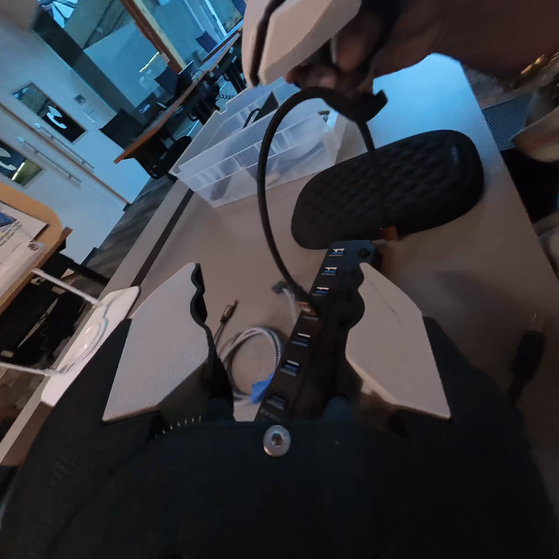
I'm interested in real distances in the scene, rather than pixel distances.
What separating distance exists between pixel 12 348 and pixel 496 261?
86.03 inches

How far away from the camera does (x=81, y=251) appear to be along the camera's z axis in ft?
12.83

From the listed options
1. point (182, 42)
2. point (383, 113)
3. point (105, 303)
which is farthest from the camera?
point (182, 42)

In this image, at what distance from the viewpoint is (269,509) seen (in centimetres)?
4.1

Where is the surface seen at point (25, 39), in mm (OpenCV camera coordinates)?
(-3928, -3721, 3631)

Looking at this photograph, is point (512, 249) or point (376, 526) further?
point (512, 249)

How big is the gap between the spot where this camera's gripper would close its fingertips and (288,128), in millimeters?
244

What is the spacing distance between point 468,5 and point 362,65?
0.08 m

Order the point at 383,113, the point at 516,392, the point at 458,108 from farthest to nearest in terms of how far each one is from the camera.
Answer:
the point at 383,113
the point at 458,108
the point at 516,392

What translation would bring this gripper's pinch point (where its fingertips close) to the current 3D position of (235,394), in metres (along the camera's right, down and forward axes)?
(-0.039, 0.115, 0.071)

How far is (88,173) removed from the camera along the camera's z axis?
4.11 metres

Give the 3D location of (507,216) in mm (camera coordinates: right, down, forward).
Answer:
(171, -47, 175)

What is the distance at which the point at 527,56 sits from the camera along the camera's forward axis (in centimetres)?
15.8

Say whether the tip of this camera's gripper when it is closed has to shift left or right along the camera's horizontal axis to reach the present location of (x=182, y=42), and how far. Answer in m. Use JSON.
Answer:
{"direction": "left", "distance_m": 2.035}

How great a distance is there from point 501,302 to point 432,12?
182 millimetres

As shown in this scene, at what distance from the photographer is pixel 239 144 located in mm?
341

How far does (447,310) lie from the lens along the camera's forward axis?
0.16 metres

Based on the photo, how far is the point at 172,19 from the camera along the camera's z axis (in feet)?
15.66

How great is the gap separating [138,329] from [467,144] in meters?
0.28

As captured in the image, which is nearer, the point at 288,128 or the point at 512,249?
the point at 512,249

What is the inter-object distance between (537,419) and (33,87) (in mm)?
6112

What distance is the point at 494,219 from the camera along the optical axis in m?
0.18

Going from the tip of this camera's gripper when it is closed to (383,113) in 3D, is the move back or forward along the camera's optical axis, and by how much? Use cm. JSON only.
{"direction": "forward", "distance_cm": 19.7}

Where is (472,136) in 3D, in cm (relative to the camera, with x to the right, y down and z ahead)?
(19.2, -14.2, 23.3)

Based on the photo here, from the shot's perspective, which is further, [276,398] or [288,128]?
[288,128]

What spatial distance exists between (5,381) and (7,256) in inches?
157.59

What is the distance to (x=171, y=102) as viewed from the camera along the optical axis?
2.29 metres
